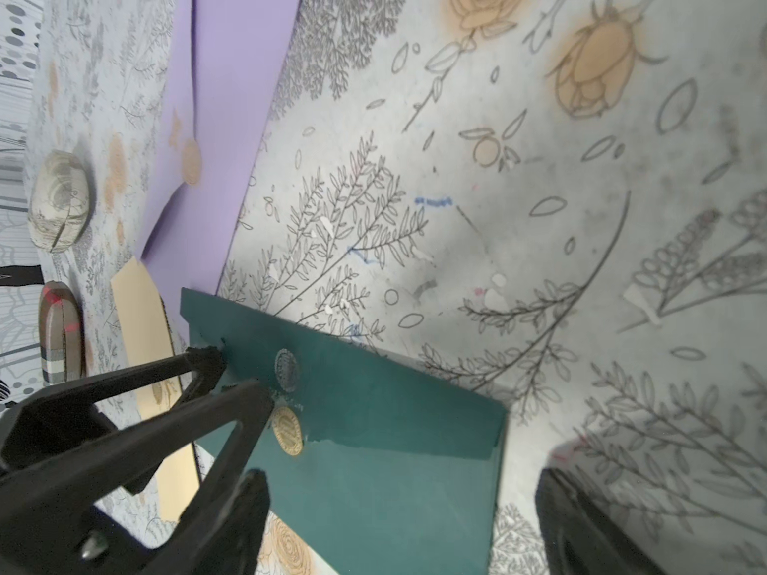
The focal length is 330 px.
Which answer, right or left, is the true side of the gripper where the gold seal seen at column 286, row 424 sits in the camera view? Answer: left
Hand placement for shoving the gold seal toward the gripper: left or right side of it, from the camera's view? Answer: left
